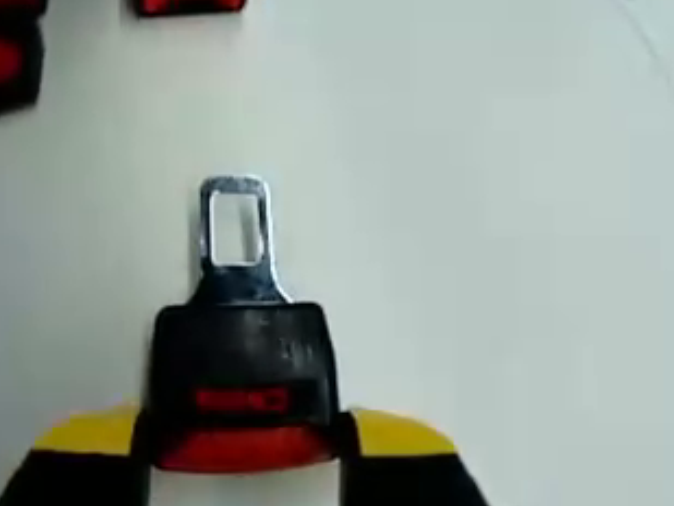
what is distance of point <83, 92> to the camera
A: 51.9 centimetres
B: 28.2 centimetres
C: 15.3 centimetres
C: 15.3 centimetres
Please report the distance between the lens and point <304, 317>.
A: 3.6 centimetres
B: 23.9 centimetres
C: 6.8 centimetres
D: 12.8 centimetres
D: 12.8 centimetres
If I'm looking through this camera, how far away is point <563, 184>?
A: 20.3 centimetres
B: 37.1 centimetres
C: 67.9 centimetres
A: 20.3 centimetres
Find the depth of point <579, 404>.
A: 10.6 centimetres
B: 16.8 centimetres
B: 16.8 centimetres
Distance, point <304, 317> to point <579, 404>?
A: 26.1 centimetres
B: 107.1 centimetres
C: 52.9 centimetres
D: 12.9 centimetres
D: 12.9 centimetres
Distance, point <398, 238> to point <83, 92>?
A: 19.0 centimetres
B: 27.1 centimetres
C: 13.4 centimetres
D: 9.4 centimetres
C: 13.4 centimetres
Is point <398, 238> or is point <103, 212> the farther one from the camera?
A: point <398, 238>
B: point <103, 212>
A: point <398, 238>
